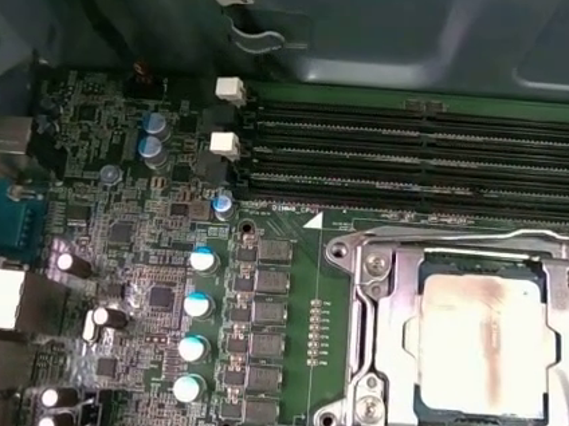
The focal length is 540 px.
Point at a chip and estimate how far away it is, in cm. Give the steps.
Position in the image: (259, 411)
Opposite edges: (244, 411), (278, 411)
Apparent span = 278 - 244 = 34 px
Physical span ≈ 1.0 cm
Distance from the camera = focal length * physical span / apparent span = 540 * 1.0 / 34 = 15.9 cm
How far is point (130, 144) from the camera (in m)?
0.190
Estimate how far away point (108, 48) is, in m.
0.180
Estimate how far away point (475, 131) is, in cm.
19.0
